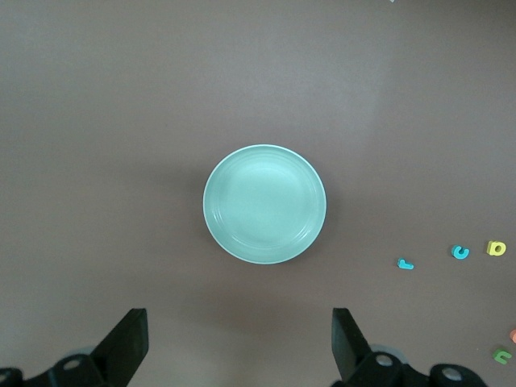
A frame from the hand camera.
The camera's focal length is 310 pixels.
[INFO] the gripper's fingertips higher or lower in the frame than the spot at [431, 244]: lower
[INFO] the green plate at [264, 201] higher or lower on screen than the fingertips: higher
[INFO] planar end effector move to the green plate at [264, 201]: 1.6 centimetres right, 2.4 centimetres up
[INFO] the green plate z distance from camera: 52.1 centimetres
